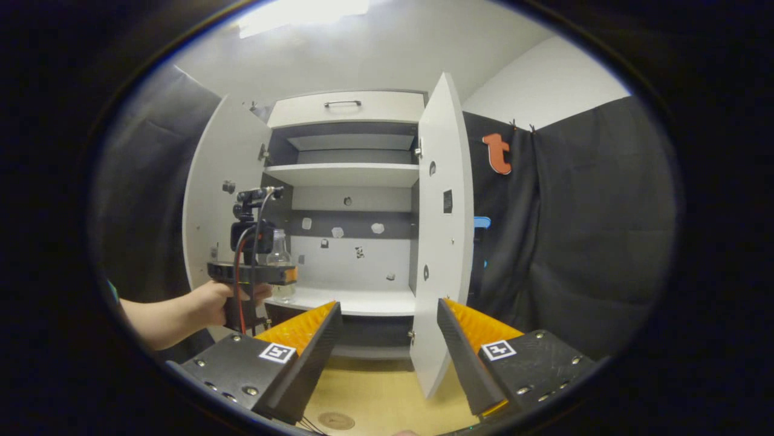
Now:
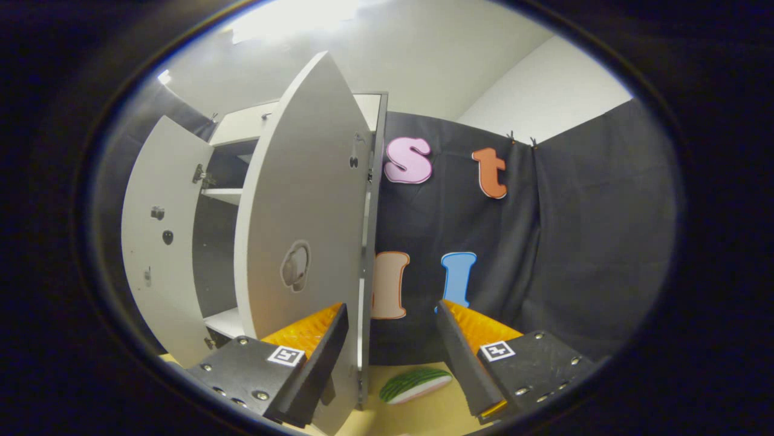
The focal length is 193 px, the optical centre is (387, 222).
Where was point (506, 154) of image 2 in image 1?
[509, 138]
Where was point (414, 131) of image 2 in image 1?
hidden
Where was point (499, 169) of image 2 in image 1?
[505, 151]
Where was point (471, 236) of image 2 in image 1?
[484, 205]
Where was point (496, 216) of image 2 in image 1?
[504, 189]
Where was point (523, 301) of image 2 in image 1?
[530, 264]
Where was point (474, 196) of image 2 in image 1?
[485, 172]
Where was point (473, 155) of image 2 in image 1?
[483, 139]
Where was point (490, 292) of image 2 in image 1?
[502, 253]
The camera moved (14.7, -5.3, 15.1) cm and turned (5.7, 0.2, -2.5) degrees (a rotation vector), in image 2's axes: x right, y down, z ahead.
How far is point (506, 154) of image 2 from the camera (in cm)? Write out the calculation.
Same point in image 1: (509, 138)
Lens distortion: too large to triangulate
Depth ≈ 79.1 cm
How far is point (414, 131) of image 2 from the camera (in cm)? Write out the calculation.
Same point in image 1: hidden, so can't triangulate
Depth ≈ 75.1 cm
